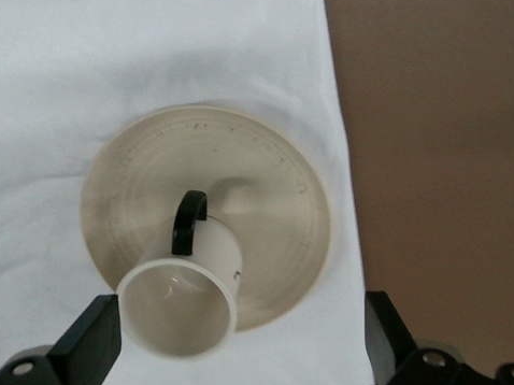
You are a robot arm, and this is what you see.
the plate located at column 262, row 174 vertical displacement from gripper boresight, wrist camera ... 1.1 centimeters up.
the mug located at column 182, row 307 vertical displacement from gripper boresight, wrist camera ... 12.6 centimeters down.
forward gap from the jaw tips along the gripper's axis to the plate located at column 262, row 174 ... 22.1 centimeters.
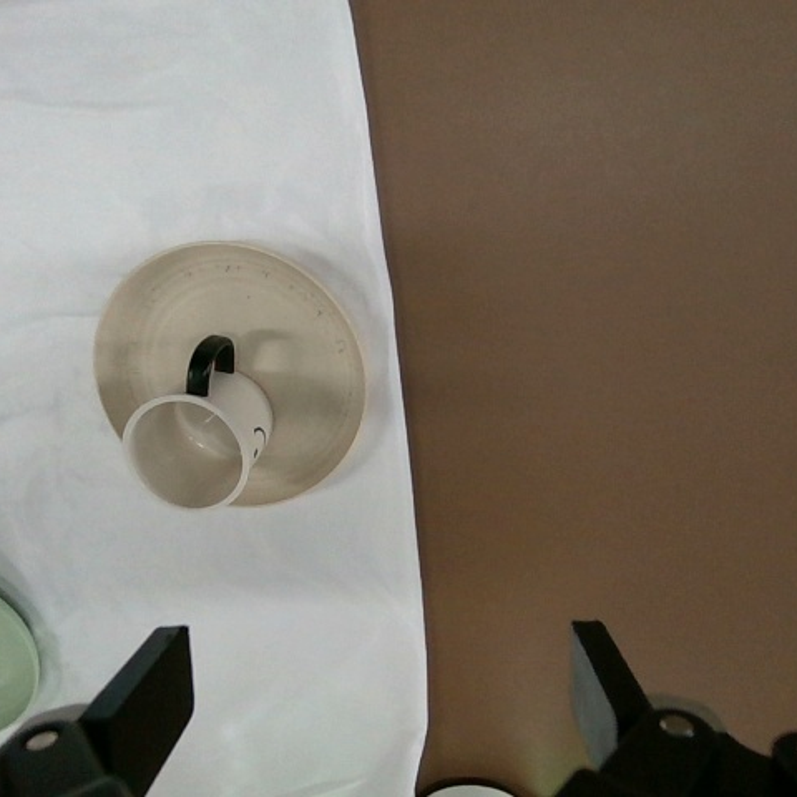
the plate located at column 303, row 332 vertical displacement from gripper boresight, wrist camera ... 7.3 centimeters up.
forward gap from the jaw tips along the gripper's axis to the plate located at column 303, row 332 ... 38.7 centimeters.
